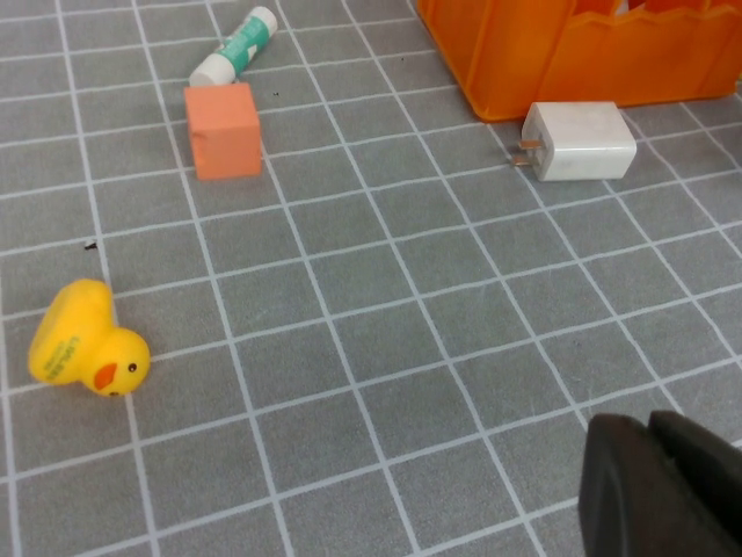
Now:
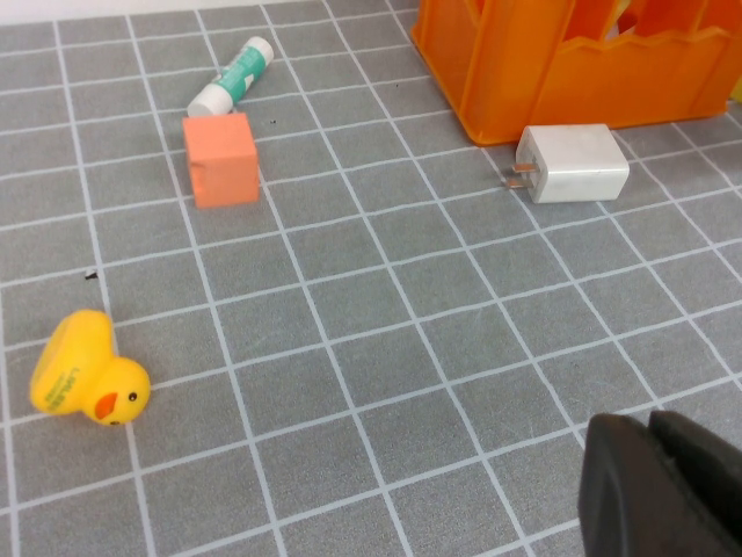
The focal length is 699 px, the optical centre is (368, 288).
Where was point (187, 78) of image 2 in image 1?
[189, 48]
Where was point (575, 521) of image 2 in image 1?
[575, 500]
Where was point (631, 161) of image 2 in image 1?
[638, 141]
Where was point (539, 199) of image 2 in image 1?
[545, 176]
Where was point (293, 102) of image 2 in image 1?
[297, 74]
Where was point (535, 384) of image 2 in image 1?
[537, 363]
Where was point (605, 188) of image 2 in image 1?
[612, 167]
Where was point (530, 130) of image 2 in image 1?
[537, 107]
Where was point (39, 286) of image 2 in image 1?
[38, 255]
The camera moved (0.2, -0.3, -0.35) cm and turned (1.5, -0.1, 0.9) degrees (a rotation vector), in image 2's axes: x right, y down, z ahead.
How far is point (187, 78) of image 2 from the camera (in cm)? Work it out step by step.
In image 1: (189, 48)
Lens distortion: small
With the camera's turn undone = (189, 48) rotated by (-1.5, 0.1, -0.9) degrees = (188, 71)
Parallax in y = 71 − 78 = -7 px, too small to triangulate
Estimated depth ≈ 47.5 cm
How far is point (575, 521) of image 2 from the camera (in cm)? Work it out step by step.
In image 1: (575, 500)
Lens distortion: small
With the camera's turn undone = (575, 500) rotated by (-1.5, 0.1, -0.9) degrees = (582, 517)
Parallax in x = 582 − 575 = 7 px, too small to triangulate
Estimated depth ≈ 30.9 cm
